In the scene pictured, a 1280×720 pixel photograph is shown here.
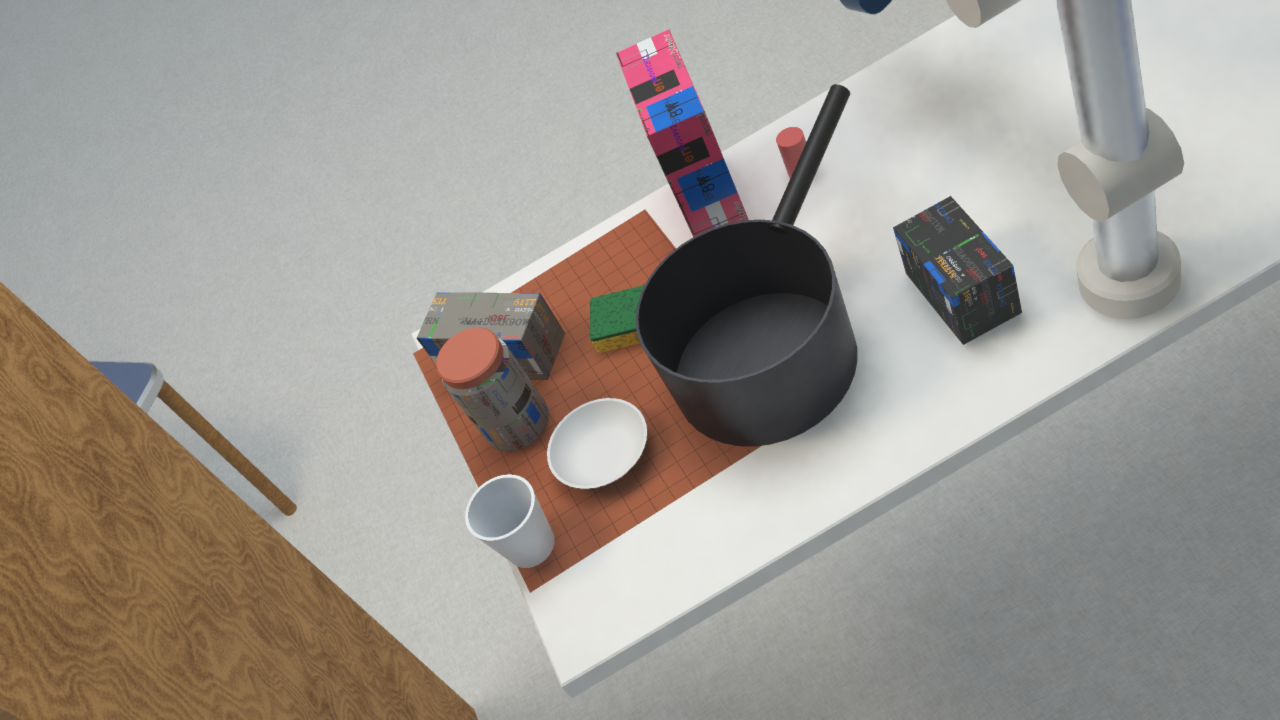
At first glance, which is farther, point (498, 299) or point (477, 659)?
point (477, 659)

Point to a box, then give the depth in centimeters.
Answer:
(502, 316), 139.4 centimeters

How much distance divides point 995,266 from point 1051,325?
88mm

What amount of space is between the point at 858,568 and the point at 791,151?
846 millimetres

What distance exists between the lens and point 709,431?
1280 mm

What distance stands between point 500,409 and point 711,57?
1.805 m

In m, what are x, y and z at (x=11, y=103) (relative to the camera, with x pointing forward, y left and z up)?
(3.950, 1.926, 0.786)

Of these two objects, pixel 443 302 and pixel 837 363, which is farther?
pixel 443 302

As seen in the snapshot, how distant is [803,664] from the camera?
1.975 metres

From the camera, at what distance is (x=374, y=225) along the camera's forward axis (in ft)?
9.784

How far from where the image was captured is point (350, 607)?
1797mm

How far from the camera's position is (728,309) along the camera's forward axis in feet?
4.544

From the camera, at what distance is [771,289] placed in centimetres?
137.2

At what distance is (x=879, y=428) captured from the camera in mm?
1235

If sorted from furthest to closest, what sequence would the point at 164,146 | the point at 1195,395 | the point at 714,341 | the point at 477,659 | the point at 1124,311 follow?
1. the point at 164,146
2. the point at 477,659
3. the point at 1195,395
4. the point at 714,341
5. the point at 1124,311

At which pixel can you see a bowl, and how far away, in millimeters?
(597,443), 1336 millimeters

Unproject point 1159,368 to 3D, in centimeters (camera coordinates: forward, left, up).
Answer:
(207.2, -83.5, -1.4)

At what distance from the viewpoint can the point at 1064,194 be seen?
132.9 cm

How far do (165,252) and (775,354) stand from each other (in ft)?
7.568
